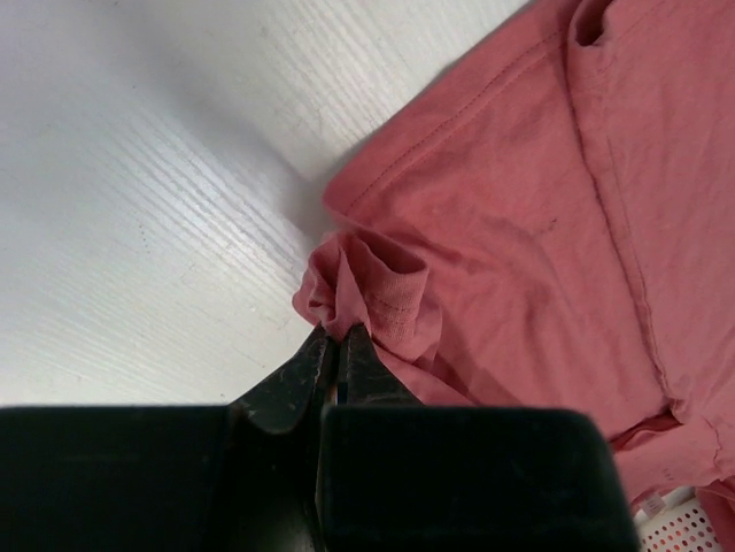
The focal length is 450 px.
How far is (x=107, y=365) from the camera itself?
20.9 centimetres

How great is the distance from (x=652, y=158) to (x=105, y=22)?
22.3cm

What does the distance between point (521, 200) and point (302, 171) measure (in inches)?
3.93

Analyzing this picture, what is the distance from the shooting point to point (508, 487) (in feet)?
0.100

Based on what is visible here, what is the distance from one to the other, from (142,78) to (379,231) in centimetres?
9.9

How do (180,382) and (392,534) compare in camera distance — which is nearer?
(392,534)

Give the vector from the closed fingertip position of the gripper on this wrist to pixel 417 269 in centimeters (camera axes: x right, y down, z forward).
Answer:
(2.8, -2.1, 2.2)

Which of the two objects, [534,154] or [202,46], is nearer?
[202,46]

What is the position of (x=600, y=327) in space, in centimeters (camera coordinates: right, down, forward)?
(15.3, 3.0, 28.4)

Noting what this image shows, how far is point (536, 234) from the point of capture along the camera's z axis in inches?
8.69

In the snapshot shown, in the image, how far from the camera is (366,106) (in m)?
0.166

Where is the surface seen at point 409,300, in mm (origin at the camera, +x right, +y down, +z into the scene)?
(19, 8, 174)

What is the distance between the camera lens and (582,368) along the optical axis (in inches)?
12.10

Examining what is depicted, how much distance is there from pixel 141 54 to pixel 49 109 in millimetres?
35

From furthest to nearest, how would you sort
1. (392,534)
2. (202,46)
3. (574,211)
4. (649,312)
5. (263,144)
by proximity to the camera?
(649,312), (574,211), (263,144), (202,46), (392,534)

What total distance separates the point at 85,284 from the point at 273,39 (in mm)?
121

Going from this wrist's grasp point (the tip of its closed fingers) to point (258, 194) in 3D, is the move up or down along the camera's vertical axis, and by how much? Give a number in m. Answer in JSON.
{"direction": "up", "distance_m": 0.050}

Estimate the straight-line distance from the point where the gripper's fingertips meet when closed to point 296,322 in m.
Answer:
0.078

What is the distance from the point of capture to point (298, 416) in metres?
0.072

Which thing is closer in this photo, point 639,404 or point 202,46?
point 202,46

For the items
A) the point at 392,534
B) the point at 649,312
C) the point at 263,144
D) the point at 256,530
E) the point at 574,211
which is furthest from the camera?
the point at 649,312

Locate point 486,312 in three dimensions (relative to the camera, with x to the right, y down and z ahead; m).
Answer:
(0.067, 0.017, 0.235)

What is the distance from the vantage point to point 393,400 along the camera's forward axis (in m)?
0.082

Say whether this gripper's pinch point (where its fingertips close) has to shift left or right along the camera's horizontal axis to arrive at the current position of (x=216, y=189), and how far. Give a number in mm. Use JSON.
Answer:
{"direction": "left", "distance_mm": 49}

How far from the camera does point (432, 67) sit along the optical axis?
0.163 metres

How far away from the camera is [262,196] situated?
0.178 m

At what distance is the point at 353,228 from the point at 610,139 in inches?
4.55
